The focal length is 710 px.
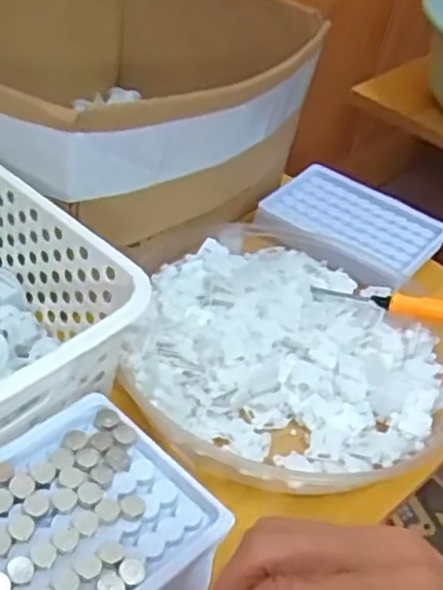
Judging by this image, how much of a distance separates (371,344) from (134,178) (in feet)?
0.638

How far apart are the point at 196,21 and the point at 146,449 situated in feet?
1.355

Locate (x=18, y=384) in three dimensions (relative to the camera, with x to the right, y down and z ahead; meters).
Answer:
(-0.088, 0.039, 0.299)

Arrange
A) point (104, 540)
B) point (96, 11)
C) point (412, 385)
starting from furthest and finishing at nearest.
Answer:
point (96, 11), point (412, 385), point (104, 540)

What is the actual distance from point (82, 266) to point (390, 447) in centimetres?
21.6

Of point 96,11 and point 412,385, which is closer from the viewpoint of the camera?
point 412,385

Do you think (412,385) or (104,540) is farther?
(412,385)

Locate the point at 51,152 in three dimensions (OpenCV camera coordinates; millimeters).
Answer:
(-103, -85, 428)

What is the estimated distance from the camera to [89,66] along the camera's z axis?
0.670 m

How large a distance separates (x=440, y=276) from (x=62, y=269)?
0.346m

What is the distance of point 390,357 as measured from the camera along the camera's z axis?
1.622 feet

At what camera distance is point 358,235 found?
0.595 m

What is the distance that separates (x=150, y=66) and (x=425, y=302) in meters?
0.334

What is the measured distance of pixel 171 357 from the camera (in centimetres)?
45.5

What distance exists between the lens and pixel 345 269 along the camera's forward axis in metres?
0.562

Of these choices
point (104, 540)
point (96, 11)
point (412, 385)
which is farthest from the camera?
point (96, 11)

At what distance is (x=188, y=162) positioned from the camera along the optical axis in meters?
0.473

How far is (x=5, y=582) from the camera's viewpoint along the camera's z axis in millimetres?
266

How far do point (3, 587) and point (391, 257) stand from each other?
0.407m

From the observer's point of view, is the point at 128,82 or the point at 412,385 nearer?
the point at 412,385

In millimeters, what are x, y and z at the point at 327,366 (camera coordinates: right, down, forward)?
(69, 48, 476)

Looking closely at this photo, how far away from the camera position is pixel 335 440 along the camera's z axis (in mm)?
444

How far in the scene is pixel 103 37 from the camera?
2.184 ft
